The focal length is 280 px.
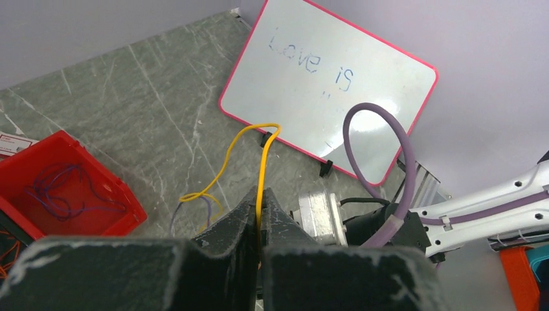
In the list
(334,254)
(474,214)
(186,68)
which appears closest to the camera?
(334,254)

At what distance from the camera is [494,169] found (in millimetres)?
690

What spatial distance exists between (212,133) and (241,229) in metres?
0.541

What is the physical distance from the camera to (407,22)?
62.0 cm

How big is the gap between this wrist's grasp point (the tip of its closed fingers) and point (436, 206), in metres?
0.268

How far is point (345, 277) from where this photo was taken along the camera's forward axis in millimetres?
32

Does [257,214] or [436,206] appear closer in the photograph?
[257,214]

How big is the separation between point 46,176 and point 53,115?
13.2 centimetres

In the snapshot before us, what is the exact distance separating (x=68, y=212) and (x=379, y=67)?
0.651 m

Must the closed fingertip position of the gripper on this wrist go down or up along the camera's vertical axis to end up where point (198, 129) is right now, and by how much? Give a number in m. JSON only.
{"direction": "up", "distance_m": 0.076}

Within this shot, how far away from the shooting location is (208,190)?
54.2 centimetres

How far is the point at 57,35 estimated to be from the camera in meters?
0.502

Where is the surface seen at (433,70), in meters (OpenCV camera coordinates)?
(0.354, -0.192, 0.614)

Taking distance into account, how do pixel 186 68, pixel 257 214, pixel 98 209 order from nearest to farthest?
pixel 257 214
pixel 98 209
pixel 186 68

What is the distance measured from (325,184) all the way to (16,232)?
0.536 meters

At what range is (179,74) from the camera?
0.650 metres

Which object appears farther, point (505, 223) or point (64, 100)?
point (64, 100)

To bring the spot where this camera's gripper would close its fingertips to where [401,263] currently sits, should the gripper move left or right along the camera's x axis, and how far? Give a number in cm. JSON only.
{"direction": "right", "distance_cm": 2.1}

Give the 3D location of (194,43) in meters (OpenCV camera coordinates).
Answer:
(-0.203, -0.291, 0.713)

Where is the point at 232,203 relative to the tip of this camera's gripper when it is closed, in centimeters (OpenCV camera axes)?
(-7.4, 7.3, 39.8)

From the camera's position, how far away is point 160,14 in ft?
2.134

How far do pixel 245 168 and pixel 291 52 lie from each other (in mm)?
271

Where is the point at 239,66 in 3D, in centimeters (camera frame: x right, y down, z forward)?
(-7.4, -19.9, 61.1)

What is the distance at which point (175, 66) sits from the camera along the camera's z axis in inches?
25.85

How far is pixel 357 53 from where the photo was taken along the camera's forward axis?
2.001 feet

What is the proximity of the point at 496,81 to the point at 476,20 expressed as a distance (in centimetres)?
13.5

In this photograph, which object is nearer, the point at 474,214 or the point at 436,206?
the point at 474,214
